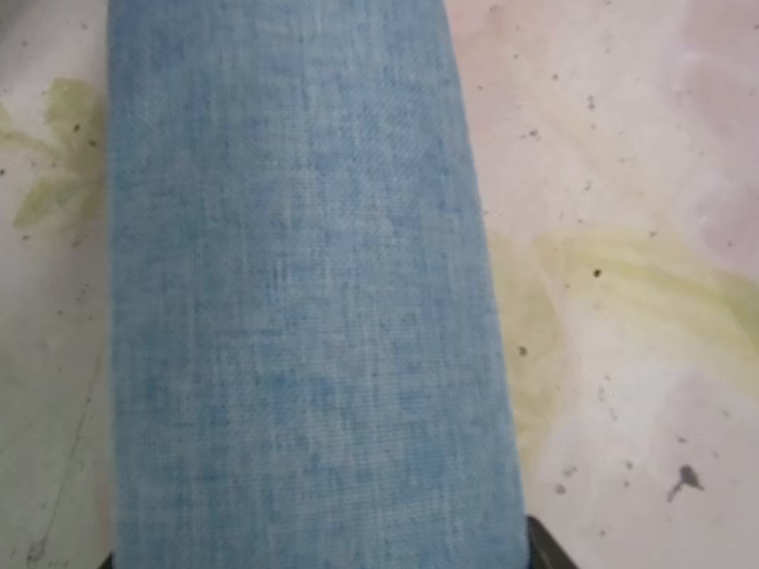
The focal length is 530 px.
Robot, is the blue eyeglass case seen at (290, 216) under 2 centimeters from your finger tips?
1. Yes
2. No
2
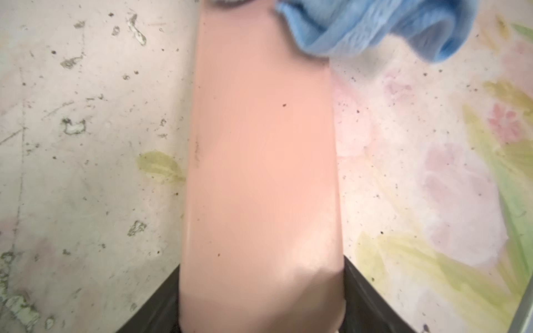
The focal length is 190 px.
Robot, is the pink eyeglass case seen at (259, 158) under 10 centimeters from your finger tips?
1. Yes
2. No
1
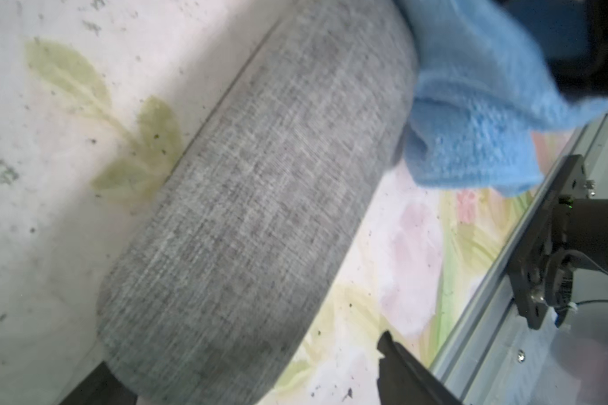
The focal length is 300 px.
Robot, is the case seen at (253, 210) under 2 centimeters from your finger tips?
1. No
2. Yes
1
